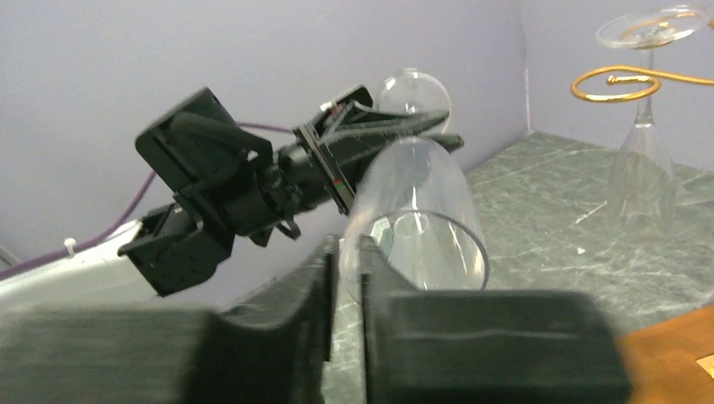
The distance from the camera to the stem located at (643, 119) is 32 cm.
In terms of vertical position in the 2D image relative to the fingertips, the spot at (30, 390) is further down.
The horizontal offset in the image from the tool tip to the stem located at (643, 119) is 25 cm right.
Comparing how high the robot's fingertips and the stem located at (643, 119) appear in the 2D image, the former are lower.
